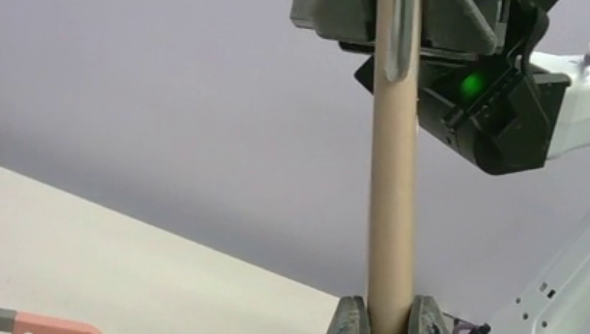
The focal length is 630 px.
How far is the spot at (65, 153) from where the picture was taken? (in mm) 944 mm
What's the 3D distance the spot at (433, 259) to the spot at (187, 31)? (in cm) 44.3 cm
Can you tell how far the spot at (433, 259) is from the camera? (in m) 0.852 m
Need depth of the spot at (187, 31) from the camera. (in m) 0.854 m
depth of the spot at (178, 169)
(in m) 0.908 m
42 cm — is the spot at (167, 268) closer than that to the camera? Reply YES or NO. NO
